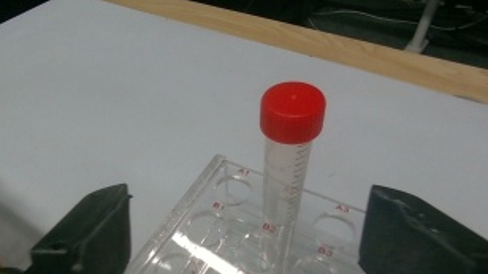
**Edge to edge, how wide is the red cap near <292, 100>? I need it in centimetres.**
2.0 cm

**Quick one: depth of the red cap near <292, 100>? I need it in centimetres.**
11.0 cm

